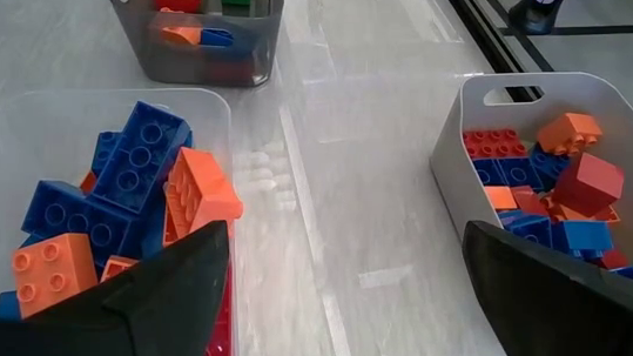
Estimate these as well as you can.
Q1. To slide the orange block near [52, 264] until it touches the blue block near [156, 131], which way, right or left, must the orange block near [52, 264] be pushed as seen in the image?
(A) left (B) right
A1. (B) right

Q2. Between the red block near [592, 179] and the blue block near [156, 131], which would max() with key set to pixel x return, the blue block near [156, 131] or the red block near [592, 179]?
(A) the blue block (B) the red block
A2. (B) the red block

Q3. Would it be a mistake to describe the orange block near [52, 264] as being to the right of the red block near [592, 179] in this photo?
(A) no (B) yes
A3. (B) yes

